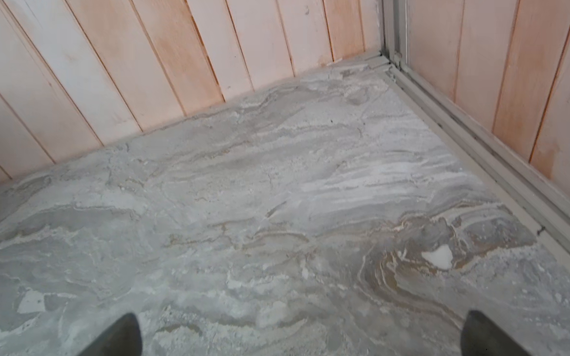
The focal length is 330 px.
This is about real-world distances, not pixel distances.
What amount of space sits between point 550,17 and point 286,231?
26.9cm

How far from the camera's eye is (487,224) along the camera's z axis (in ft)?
0.832

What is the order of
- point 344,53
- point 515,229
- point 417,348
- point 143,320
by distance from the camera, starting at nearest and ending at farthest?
point 417,348 → point 515,229 → point 143,320 → point 344,53

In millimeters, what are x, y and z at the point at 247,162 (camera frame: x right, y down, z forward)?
(-43, -19, 384)

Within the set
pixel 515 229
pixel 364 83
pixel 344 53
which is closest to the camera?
pixel 515 229

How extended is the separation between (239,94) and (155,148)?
14.4 cm

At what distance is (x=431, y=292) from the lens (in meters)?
0.233

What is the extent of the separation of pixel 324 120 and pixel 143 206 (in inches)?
8.97

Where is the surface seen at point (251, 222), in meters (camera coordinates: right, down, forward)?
(-0.031, 0.038, 0.321)

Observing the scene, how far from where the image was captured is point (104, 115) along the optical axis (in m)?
0.505

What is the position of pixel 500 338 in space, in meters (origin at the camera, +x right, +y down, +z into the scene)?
(0.053, 0.036, 0.080)

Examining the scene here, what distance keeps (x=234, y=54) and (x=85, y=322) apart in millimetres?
346

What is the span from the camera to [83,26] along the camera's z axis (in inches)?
16.95

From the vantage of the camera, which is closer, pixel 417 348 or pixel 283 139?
pixel 417 348

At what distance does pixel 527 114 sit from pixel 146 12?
458mm

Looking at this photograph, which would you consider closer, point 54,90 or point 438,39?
point 438,39

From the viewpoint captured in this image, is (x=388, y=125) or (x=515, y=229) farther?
(x=388, y=125)

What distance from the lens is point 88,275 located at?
33.2 cm

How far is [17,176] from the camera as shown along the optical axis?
0.512 meters

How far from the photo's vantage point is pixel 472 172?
11.44 inches

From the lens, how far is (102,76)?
0.470 m

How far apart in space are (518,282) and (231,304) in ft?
0.683

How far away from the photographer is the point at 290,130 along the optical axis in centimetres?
40.5
